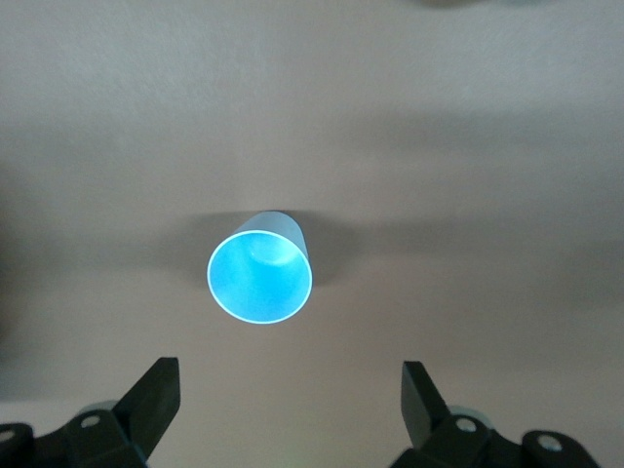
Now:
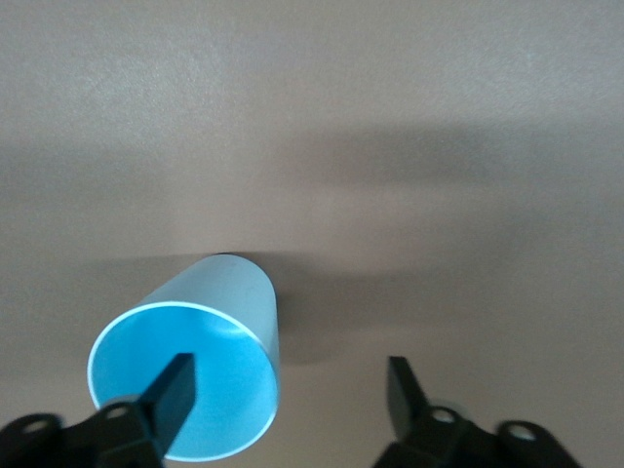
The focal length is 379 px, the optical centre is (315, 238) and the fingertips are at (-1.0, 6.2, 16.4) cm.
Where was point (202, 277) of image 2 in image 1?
[267, 221]
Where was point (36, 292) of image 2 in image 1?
[145, 235]
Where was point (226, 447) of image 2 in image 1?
[274, 316]
